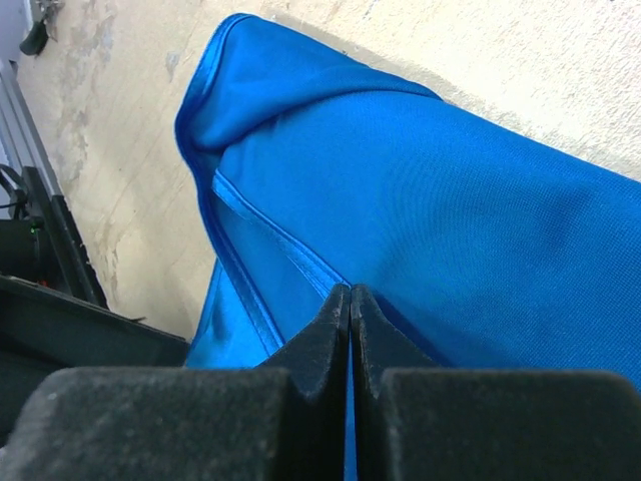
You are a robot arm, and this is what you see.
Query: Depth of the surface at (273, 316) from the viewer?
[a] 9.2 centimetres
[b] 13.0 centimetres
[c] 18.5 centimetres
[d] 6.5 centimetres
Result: [c] 18.5 centimetres
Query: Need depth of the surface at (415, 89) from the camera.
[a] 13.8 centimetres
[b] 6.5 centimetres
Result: [a] 13.8 centimetres
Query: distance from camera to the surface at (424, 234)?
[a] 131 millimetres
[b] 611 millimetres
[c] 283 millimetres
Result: [a] 131 millimetres
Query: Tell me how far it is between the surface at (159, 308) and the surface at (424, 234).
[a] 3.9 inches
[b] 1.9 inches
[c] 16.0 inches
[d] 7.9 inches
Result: [d] 7.9 inches
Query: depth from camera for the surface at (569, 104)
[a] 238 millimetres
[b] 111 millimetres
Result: [b] 111 millimetres
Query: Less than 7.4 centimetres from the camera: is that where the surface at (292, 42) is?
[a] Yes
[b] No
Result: [b] No
